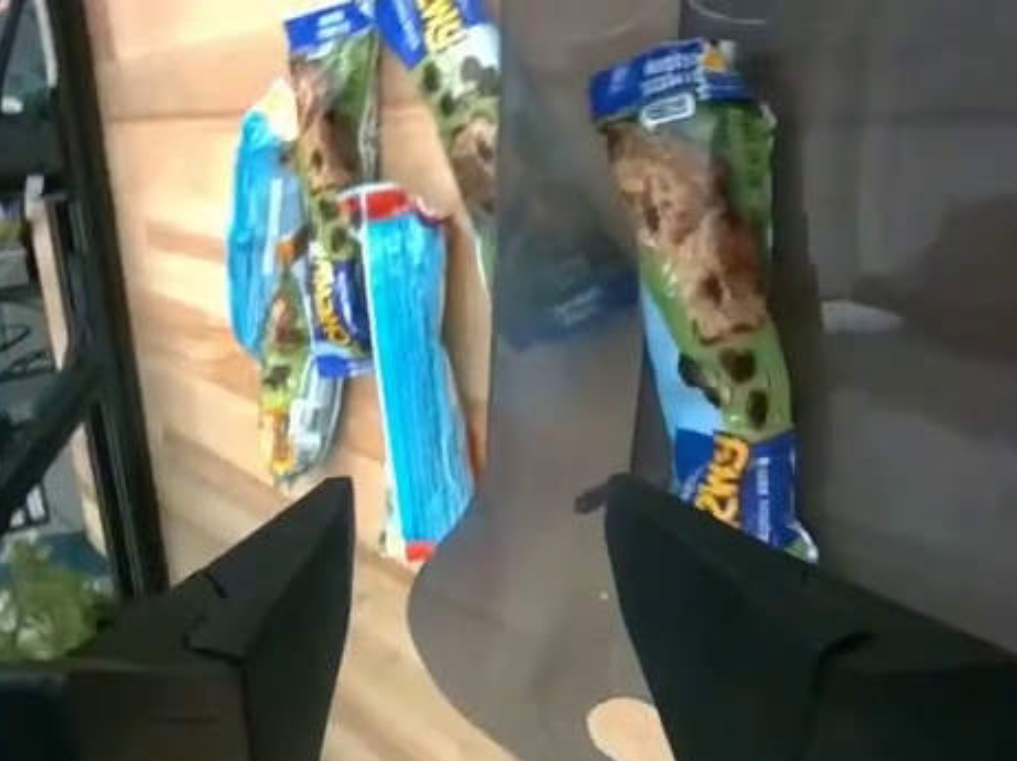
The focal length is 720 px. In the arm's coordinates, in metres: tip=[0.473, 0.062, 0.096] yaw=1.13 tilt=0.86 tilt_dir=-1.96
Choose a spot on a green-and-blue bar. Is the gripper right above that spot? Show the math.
Green-and-blue bar: pixel (720, 287)
Going straight down, the gripper lands at: (735, 389)
Error right in the image ≈ -0.007 m
Error up in the image ≈ 0.021 m
Image right, in the arm's axes = (cos(yaw), sin(yaw)) = (cos(1.13), sin(1.13)) = (0.427, 0.904)
Image up, in the arm's axes = (-sin(yaw), cos(yaw)) = (-0.904, 0.427)
Move = error right × image right + error up × image up = -0.007 × (0.427, 0.904) + 0.021 × (-0.904, 0.427) = (-0.022, 0.003) m
Goal = tip + move = (0.473, 0.062) + (-0.022, 0.003) = (0.451, 0.065) m
Distance to move = √((-0.022)² + 0.003²) = 0.022 m
Lined up (within 0.02 m)? 0.022 ≥ 0.02, so no
